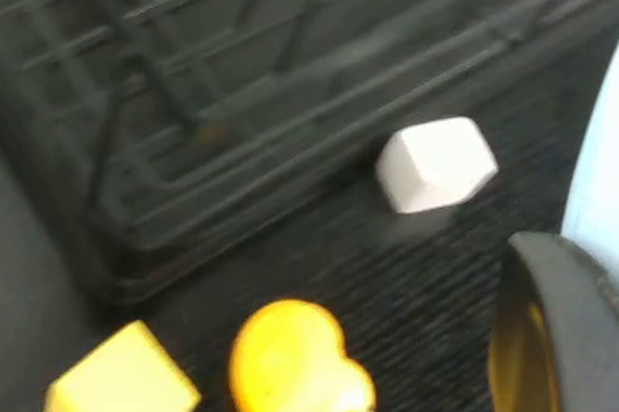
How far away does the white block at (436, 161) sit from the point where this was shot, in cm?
Estimated at 43.4cm.

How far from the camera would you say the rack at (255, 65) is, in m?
0.476m, roughly.

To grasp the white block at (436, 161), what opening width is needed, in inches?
Roughly 2.0in.

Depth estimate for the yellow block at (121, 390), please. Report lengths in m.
The yellow block at (121, 390) sits about 0.341m away.

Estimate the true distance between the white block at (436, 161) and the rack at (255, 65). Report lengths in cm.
roughly 9.9cm

